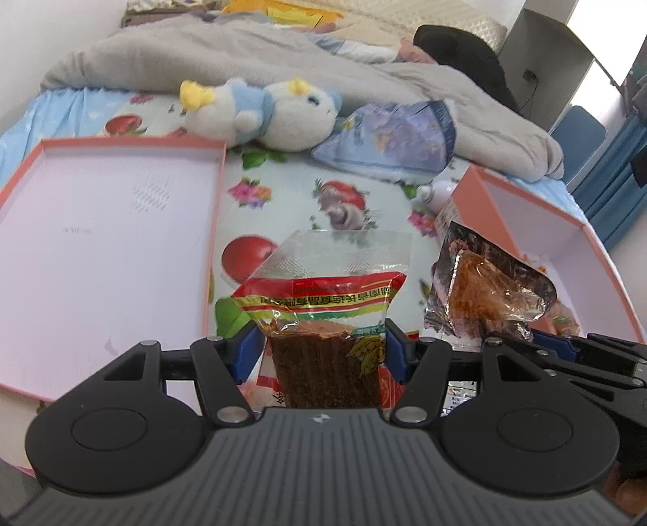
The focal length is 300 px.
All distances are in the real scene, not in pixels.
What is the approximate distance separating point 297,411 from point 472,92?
3.351ft

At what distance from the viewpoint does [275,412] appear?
0.199ft

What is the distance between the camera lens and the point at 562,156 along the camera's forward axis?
0.797 m

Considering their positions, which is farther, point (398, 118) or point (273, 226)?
point (398, 118)

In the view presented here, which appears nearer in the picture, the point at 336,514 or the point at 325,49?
the point at 336,514

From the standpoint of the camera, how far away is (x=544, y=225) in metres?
0.439

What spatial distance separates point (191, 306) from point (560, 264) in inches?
25.74

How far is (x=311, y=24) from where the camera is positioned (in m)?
1.166

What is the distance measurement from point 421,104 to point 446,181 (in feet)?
0.511

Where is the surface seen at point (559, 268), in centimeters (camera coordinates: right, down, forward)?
(49.1, 2.9, 48.9)

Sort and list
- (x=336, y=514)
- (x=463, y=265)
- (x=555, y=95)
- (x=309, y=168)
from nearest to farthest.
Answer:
1. (x=336, y=514)
2. (x=463, y=265)
3. (x=309, y=168)
4. (x=555, y=95)

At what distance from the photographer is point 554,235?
1.496 feet

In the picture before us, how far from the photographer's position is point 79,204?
0.907 feet

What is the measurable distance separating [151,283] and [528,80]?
251.4cm

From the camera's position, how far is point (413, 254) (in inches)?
15.48

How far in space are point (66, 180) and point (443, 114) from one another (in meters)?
0.588

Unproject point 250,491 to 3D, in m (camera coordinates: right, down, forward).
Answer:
(-0.012, 0.040, 0.038)

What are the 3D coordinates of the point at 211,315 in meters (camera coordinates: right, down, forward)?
(-0.101, 0.055, 0.258)

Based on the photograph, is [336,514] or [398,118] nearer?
[336,514]

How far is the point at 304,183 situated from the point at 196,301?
0.761 feet

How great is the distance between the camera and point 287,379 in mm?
136

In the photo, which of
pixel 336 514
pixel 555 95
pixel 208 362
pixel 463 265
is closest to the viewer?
pixel 336 514

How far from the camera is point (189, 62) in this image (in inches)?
17.53
